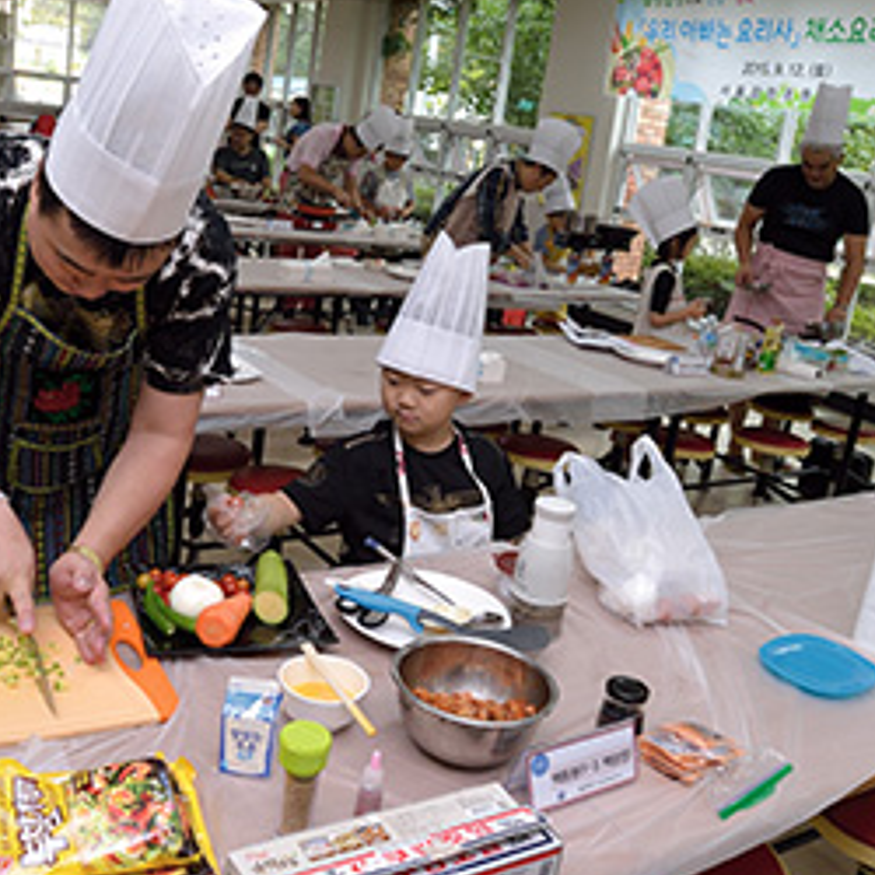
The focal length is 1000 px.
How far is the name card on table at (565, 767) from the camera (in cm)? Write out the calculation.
Opposite edges: (507, 787), (637, 742)
Actual size ≈ 17.6 cm
Apparent size = sqrt((637 - 507)^2 + (787 - 742)^2) = 138 px
Depth = focal length * actual size / apparent size = 1000 * 17.6 / 138 = 127.5 cm
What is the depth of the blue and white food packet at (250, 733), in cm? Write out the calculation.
Opposite edges: (252, 677), (246, 778)
Actual size ≈ 12.2 cm
Apparent size = sqrt((252 - 246)^2 + (778 - 677)^2) = 101 px
Depth = focal length * actual size / apparent size = 1000 * 12.2 / 101 = 120.8 cm
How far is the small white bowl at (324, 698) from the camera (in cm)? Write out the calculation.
Opposite edges: (278, 683), (371, 683)
Actual size ≈ 12.7 cm
Apparent size = 371 - 278 = 93 px
Depth = focal length * actual size / apparent size = 1000 * 12.7 / 93 = 136.6 cm
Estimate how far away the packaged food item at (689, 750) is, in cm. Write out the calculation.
Opposite edges: (643, 734), (725, 768)
Actual size ≈ 12.5 cm
Apparent size = sqrt((725 - 643)^2 + (768 - 734)^2) = 89 px
Depth = focal length * actual size / apparent size = 1000 * 12.5 / 89 = 140.4 cm
